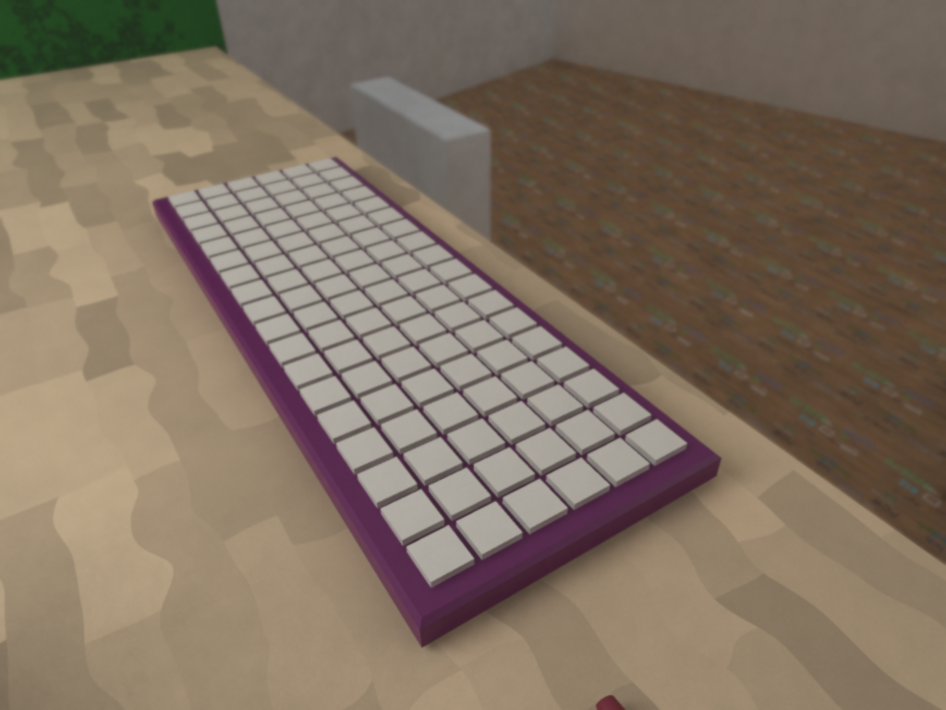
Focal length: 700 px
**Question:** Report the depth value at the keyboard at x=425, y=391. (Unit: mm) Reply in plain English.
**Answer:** The depth of the keyboard at x=425, y=391 is 291 millimeters.

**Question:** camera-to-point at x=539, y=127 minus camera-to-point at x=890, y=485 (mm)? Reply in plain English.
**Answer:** Measured from the camera, the point at x=539, y=127 sits behind the point at x=890, y=485 by 1604 millimeters.

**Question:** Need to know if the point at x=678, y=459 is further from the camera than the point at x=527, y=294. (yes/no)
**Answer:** No.

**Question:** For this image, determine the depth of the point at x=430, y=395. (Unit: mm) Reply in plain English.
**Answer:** The estimated depth of the point at x=430, y=395 from the camera is 289 millimeters.

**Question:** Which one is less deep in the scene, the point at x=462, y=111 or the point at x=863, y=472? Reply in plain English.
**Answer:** Between the point at x=462, y=111 and the point at x=863, y=472, the one more in the foreground is the point at x=863, y=472.

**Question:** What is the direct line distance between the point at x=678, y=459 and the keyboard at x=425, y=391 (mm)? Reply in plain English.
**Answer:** The 3D distance between the point at x=678, y=459 and the keyboard at x=425, y=391 comes to 103 millimeters.

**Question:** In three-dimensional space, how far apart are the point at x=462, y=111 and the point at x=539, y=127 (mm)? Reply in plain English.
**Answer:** Taking depth into account, the point at x=462, y=111 and the point at x=539, y=127 are 392 millimeters apart.

